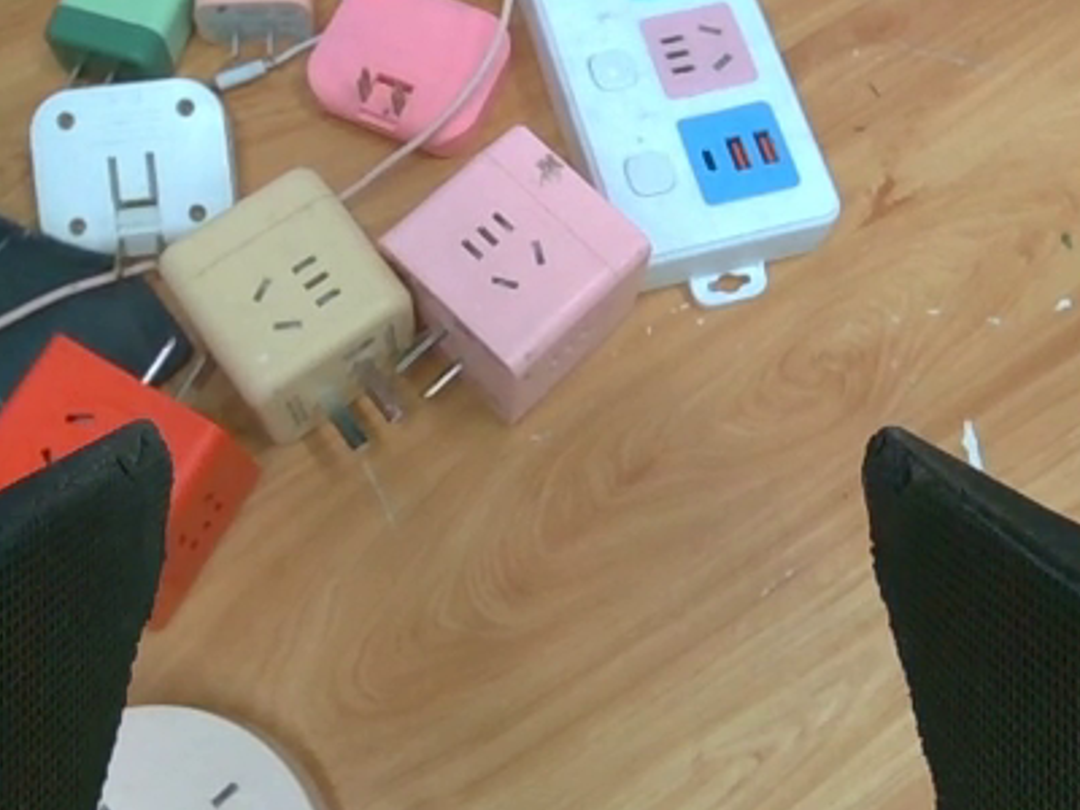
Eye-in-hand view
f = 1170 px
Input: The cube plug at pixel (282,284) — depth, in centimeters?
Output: Maybe 34.1 centimeters.
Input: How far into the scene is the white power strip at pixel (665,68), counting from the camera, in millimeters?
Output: The depth is 404 millimeters.
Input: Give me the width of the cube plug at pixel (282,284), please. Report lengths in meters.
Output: 0.055 meters or so.
